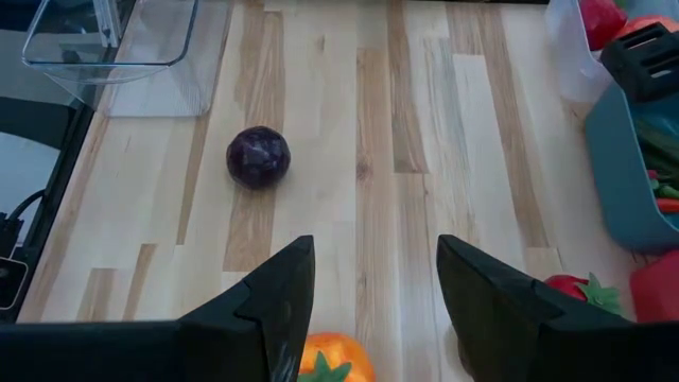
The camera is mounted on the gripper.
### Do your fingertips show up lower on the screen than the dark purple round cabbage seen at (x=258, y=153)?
Yes

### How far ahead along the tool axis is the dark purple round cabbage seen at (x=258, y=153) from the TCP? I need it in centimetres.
Approx. 23.4 cm

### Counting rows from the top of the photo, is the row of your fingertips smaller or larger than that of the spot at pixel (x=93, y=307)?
Smaller

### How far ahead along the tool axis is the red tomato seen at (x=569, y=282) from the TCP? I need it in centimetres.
Approx. 15.1 cm

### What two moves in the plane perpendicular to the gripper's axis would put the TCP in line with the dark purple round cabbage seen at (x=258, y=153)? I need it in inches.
Left by 3.7 in, down by 1.1 in

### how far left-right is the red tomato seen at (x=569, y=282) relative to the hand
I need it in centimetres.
Right by 18.1 cm

